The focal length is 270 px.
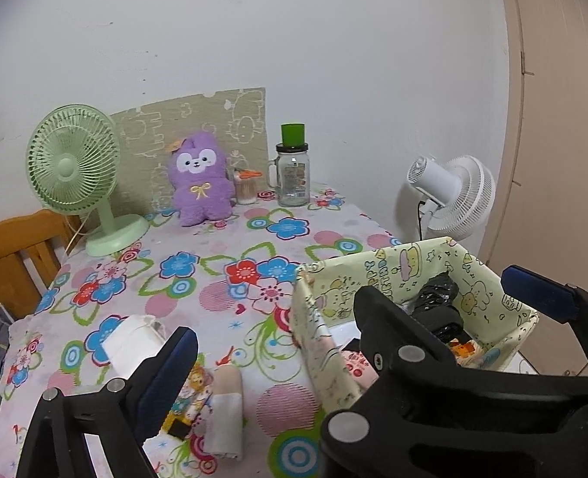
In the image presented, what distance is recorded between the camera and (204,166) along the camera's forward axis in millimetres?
551

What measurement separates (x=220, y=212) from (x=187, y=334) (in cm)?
48.6

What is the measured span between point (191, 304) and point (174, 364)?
27.7cm

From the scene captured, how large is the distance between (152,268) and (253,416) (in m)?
0.323

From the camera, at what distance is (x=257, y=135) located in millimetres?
654

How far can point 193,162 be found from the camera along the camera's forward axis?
21.57 inches

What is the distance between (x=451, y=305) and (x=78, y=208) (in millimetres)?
611

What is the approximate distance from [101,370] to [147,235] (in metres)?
0.357

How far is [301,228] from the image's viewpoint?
0.520m

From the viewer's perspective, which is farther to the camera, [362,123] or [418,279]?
[362,123]

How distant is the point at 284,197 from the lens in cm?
60.2

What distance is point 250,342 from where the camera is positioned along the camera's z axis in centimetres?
28.7

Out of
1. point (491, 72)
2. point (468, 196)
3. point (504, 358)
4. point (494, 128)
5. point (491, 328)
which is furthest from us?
point (494, 128)

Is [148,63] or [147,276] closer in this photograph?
[147,276]

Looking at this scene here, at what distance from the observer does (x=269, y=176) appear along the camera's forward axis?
71.6 centimetres

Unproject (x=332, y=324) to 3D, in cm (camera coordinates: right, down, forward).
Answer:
(4.2, 9.3, 28.0)

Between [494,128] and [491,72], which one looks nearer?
[491,72]

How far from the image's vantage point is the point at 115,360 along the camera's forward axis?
0.767 feet

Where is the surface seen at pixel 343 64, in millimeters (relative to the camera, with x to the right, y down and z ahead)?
(133, -486, 617)

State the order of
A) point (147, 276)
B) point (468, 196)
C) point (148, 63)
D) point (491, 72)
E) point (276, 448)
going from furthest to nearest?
point (491, 72), point (468, 196), point (148, 63), point (147, 276), point (276, 448)

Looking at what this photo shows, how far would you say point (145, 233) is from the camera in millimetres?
544

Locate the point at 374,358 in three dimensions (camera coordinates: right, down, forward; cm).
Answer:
(2.7, 4.0, 8.2)

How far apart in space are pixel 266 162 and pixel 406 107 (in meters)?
0.485
